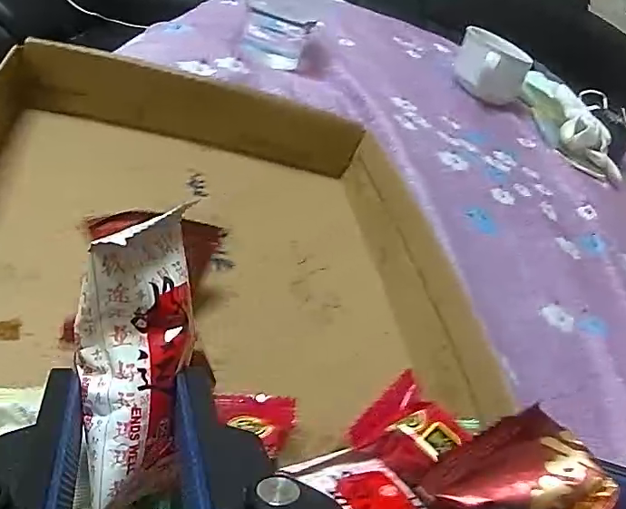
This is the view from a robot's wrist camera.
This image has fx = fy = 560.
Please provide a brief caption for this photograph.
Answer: Gripper holding a wrapped snack over a box
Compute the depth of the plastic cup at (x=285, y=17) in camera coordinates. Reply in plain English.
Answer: Measured from the camera, the plastic cup at (x=285, y=17) is 43.2 cm away.
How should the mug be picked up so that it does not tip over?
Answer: Upright, by its handle or rim
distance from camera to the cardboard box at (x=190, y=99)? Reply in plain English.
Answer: Looking through the camera, the cardboard box at (x=190, y=99) is about 28.8 cm away.
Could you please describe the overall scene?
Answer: A gripper with dark jaws holds a red and white packet printed with Chinese characters above a shallow, open cardboard box. Several other shiny, mostly red packets lie near the bottom of the view. The box rests on a purple cloth patterned with white and blue flowers, where a clear container, a white mug and a pale, crumpled item also sit.
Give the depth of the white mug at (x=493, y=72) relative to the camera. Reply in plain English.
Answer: The white mug at (x=493, y=72) sits 56.6 cm from the camera.
